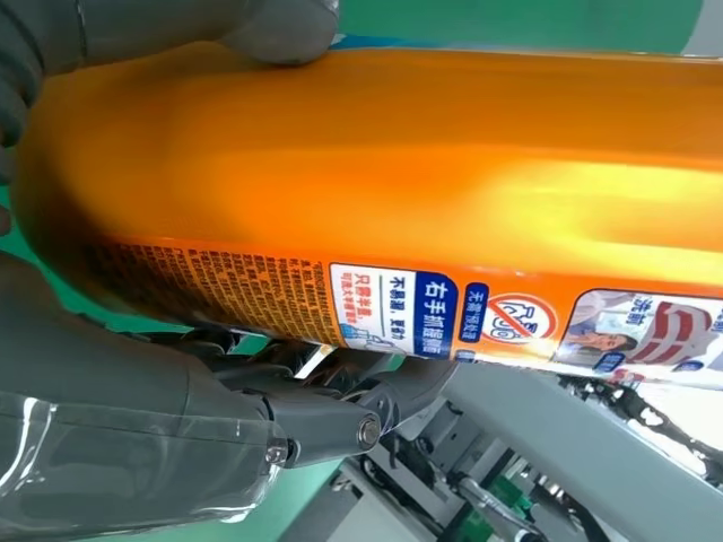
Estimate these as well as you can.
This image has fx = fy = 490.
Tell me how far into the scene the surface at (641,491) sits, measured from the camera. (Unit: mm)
Around 890 millimetres.
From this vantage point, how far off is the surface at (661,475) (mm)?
Estimated at 891 millimetres.
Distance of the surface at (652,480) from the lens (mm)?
It's 890 millimetres away.
